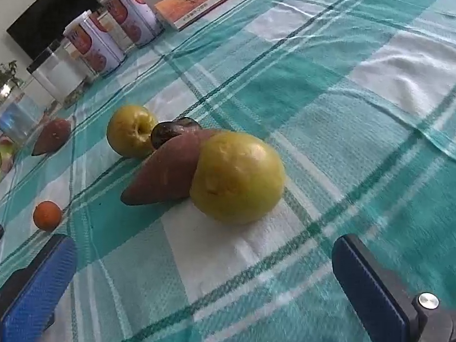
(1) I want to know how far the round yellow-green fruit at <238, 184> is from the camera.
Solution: about 5.7 inches
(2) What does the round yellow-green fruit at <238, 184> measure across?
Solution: about 1.8 inches
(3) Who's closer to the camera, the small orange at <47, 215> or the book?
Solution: the small orange
